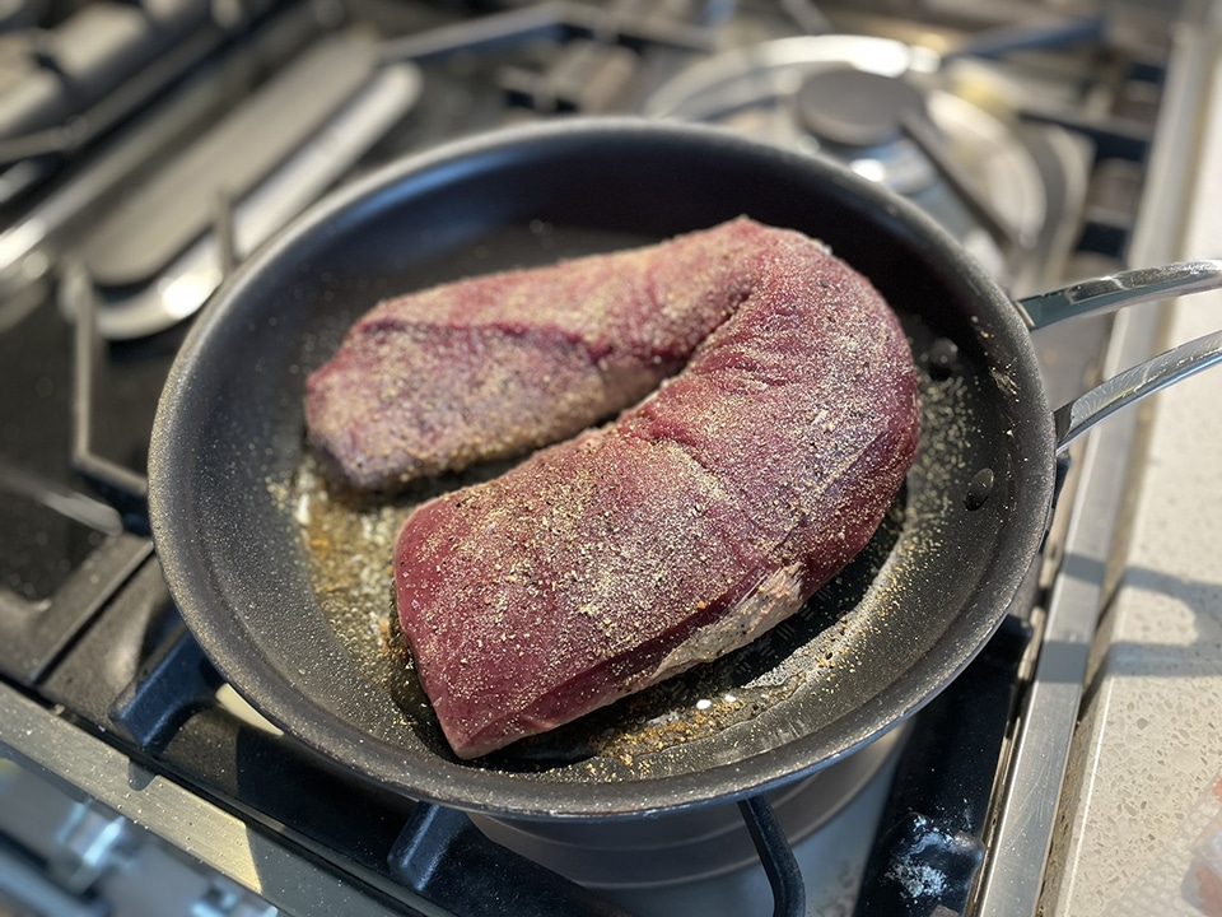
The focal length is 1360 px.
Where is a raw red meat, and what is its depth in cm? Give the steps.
Pixel: (667, 499)
Endpoints: (434, 706), (885, 305)
Span in pixels = √((885 − 434)² + (706 − 305)²) = 603 px
True span ≈ 19.1 cm
Depth = focal length × true span / span in pixels = 1360 × 19.1 / 603 = 43.1 cm
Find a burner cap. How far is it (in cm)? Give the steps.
Pixel: (856, 106)
Endpoints: (797, 103), (923, 108)
Span in pixels = √((923 − 797)² + (108 − 103)²) = 126 px
True span ≈ 5.6 cm
Depth = focal length × true span / span in pixels = 1360 × 5.6 / 126 = 60.4 cm
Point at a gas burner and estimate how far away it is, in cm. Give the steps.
Pixel: (896, 134)
Endpoints: (702, 61), (1072, 195)
Span in pixels = √((1072 − 702)² + (195 − 61)²) = 394 px
True span ≈ 17.9 cm
Depth = focal length × true span / span in pixels = 1360 × 17.9 / 394 = 61.8 cm
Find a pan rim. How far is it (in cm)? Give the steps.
Pixel: (480, 780)
Endpoints: (162, 550), (1046, 474)
Span in pixels = √((1046 − 162)² + (550 − 474)²) = 887 px
True span ≈ 26.2 cm
Depth = focal length × true span / span in pixels = 1360 × 26.2 / 887 = 40.2 cm
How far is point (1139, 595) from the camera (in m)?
0.45
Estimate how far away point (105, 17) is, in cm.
66.3
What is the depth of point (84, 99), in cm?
65.1
